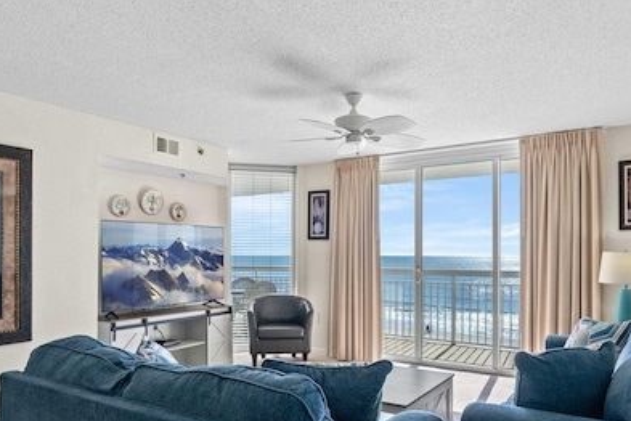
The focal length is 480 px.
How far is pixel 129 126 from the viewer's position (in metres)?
4.39

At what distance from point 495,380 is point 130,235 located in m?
3.66

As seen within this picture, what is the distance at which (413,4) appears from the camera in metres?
2.20

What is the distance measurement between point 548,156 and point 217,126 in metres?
3.07

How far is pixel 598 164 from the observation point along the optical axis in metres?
4.19

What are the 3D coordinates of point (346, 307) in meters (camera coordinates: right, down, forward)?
(0.38, 1.17, 5.69)

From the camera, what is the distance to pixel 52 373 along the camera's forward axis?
1743mm

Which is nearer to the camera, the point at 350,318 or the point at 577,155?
the point at 577,155

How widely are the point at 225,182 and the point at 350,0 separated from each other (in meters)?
3.46

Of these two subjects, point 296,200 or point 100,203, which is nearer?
point 100,203

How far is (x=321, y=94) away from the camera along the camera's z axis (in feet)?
11.3

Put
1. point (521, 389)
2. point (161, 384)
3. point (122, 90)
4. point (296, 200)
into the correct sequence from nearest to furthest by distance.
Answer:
point (161, 384)
point (521, 389)
point (122, 90)
point (296, 200)

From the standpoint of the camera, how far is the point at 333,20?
7.78 feet

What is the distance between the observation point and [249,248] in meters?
6.16

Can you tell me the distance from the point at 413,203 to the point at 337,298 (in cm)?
145

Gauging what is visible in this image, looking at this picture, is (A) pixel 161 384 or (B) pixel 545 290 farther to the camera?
(B) pixel 545 290

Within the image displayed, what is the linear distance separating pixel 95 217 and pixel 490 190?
12.3ft

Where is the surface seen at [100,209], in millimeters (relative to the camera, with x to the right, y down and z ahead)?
(-1891, 6, 4437)

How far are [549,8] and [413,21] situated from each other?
24.4 inches

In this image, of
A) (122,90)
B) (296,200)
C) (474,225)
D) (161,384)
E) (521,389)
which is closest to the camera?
(161,384)

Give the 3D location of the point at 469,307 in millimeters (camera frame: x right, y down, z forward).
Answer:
(1702, 1073, 5142)

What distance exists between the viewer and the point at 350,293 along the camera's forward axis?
566 centimetres

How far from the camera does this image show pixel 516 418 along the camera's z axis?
70.1 inches
